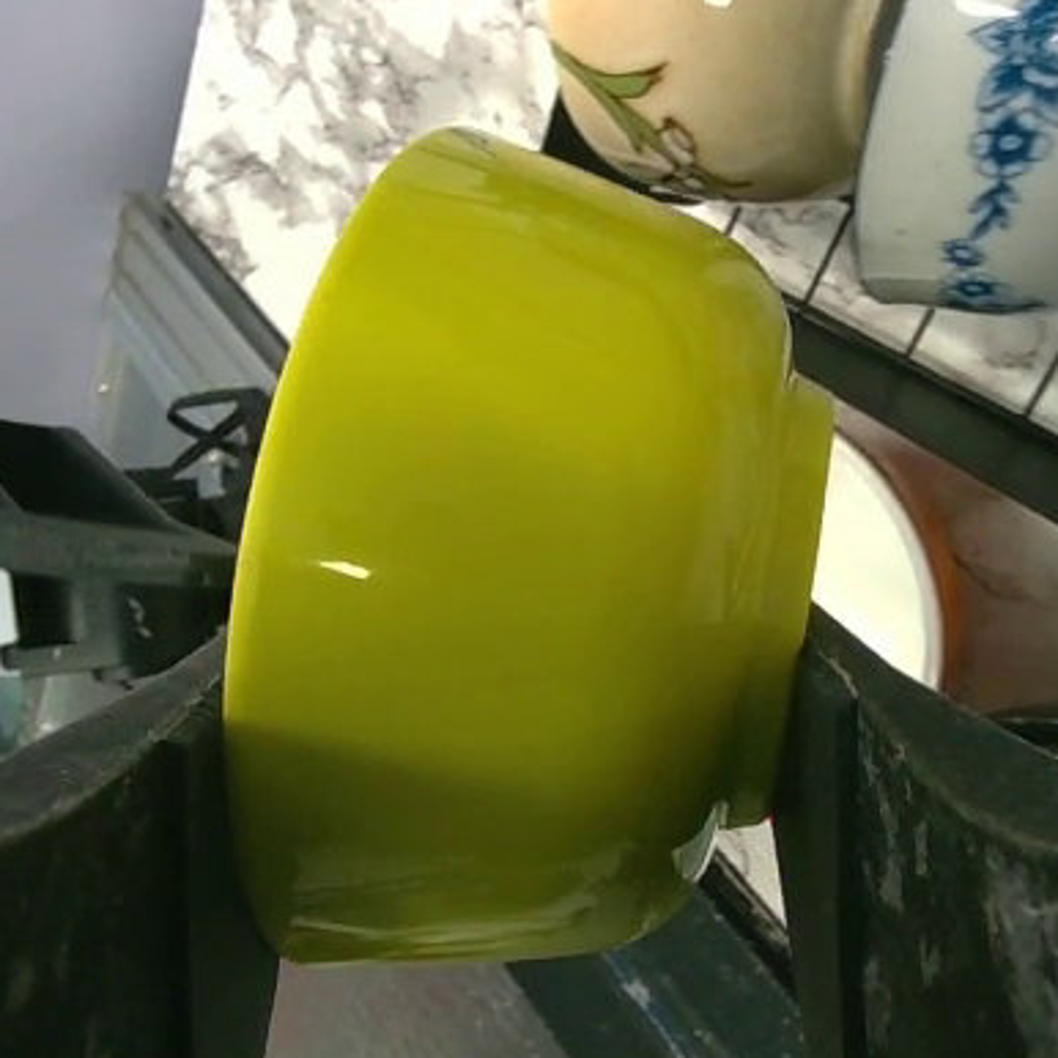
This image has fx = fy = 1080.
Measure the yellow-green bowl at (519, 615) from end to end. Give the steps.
Real size ≈ 8.5 cm
Endpoints: (461, 956), (591, 178)
Apparent size = sqrt((591 - 461)^2 + (956 - 178)^2) = 789 px
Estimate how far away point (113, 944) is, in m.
0.074
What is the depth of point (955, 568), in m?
0.308
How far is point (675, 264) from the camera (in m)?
0.114
